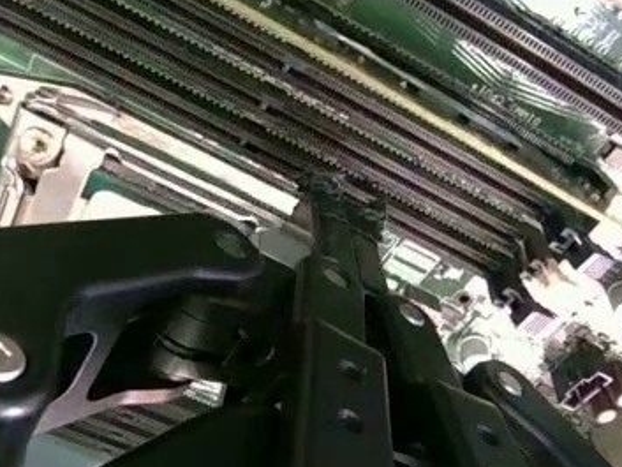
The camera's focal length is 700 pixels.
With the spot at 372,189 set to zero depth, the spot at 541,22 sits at -0.9 inches.
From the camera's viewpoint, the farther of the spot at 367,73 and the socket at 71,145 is the socket at 71,145.
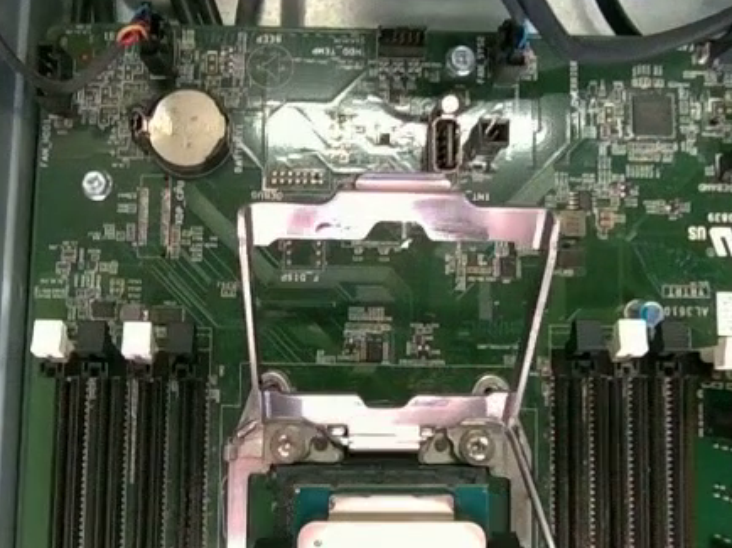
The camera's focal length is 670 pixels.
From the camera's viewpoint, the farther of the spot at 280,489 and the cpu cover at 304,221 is the spot at 280,489.
